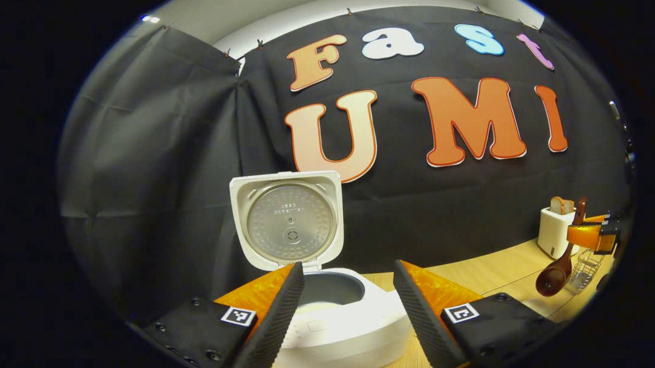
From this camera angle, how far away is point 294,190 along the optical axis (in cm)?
40.4

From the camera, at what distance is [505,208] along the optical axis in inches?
15.64

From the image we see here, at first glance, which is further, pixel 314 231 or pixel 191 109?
pixel 191 109

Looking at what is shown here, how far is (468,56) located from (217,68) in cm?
114.3

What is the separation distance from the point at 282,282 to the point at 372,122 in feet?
1.738

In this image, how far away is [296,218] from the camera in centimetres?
41.7

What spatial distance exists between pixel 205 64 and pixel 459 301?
3.933 ft

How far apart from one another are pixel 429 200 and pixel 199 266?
2.532 ft

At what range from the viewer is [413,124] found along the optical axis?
480mm

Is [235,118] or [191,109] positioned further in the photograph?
[235,118]

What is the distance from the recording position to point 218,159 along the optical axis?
26.69 inches

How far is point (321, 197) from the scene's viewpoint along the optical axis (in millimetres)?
426

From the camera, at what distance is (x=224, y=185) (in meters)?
0.674

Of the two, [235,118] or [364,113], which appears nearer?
[364,113]

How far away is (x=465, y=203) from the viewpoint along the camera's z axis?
1.485 feet

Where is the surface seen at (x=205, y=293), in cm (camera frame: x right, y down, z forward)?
(-42.9, 42.3, 46.4)

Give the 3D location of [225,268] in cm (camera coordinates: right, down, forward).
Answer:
(-37.3, 34.2, 56.3)
